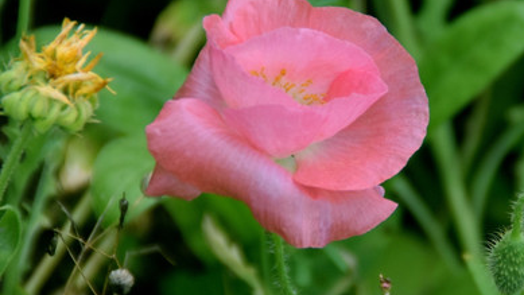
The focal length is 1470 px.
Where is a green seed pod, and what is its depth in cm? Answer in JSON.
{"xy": [511, 263], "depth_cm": 36.2}
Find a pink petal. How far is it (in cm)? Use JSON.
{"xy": [255, 179], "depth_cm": 32.9}
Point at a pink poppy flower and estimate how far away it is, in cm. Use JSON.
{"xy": [291, 116], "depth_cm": 32.8}
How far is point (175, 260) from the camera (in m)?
0.502
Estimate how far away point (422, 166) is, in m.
0.584
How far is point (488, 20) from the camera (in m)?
0.509
